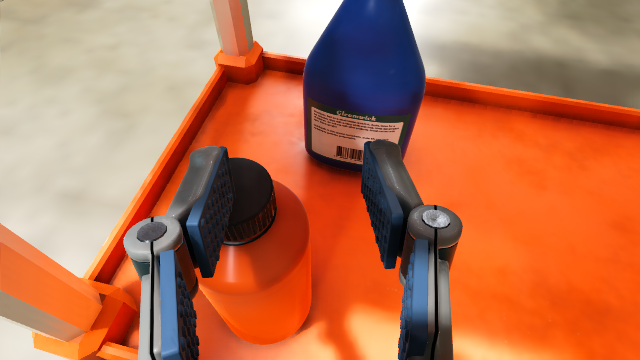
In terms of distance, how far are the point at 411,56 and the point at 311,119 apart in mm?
105

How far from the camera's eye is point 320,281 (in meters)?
0.308

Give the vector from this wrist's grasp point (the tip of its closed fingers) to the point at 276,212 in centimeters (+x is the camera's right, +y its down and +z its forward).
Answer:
(-1.4, 1.4, 4.8)

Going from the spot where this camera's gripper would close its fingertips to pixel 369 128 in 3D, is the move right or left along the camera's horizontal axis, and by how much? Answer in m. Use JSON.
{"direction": "right", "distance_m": 0.052}

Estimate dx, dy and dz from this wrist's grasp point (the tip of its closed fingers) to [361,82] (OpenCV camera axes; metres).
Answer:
(0.041, -0.079, 0.147)

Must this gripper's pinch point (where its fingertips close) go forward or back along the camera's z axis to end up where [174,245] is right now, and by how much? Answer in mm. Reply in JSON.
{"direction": "back", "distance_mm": 39}

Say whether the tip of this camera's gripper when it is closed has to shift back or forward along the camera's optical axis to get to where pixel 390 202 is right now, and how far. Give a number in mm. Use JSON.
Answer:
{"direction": "back", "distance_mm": 26}

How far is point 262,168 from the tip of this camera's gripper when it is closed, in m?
0.044

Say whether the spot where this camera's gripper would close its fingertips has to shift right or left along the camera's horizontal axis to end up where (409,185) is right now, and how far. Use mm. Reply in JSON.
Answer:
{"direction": "right", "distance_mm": 37}

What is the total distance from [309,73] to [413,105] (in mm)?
90

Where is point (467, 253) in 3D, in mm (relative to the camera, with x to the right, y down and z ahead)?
(132, 66, 325)

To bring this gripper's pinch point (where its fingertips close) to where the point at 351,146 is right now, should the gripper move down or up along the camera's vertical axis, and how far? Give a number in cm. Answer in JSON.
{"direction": "up", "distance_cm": 3.4}

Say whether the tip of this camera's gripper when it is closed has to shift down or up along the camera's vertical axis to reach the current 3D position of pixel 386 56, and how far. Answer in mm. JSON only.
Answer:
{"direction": "up", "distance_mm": 94}

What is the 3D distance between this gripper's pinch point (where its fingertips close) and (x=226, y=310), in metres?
0.112

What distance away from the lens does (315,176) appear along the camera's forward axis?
37.3cm

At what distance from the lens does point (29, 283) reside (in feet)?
0.643

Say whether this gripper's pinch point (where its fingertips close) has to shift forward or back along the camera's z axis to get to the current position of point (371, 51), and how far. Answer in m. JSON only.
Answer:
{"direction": "forward", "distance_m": 0.130}

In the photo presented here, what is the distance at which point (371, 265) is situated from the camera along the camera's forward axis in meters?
0.317

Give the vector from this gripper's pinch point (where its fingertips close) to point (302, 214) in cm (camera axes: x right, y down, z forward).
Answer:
(-0.1, 1.6, 6.3)

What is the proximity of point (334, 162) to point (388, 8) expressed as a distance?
16.0cm
